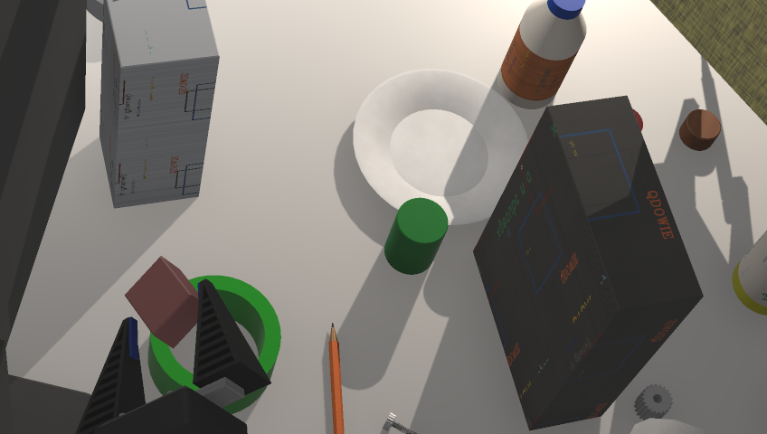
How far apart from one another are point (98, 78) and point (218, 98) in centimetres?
10.5

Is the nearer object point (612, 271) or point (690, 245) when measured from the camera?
point (612, 271)

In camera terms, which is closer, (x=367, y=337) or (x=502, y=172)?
(x=367, y=337)

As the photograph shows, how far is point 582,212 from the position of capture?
1.077 m

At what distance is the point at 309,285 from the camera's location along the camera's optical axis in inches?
50.22

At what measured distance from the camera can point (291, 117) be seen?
4.424ft

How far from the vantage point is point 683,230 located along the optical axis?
1.366 meters

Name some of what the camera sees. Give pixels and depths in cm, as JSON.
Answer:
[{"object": "cylinder", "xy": [415, 236], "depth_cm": 124.7}, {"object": "block", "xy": [165, 302], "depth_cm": 90.9}]

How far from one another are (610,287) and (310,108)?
0.402 meters

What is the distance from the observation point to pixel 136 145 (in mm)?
1192

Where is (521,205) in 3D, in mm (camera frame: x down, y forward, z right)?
(-9, 1190, 107)

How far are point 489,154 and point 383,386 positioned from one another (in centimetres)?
24.5

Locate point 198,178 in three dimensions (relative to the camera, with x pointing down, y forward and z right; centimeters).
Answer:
(-3.2, 126.6, -15.3)

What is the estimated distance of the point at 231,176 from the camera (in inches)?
51.59

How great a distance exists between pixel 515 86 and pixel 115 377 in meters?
0.584

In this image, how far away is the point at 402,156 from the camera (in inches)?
52.96

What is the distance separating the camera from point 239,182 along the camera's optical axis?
51.55 inches

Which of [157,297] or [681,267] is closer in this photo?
[157,297]
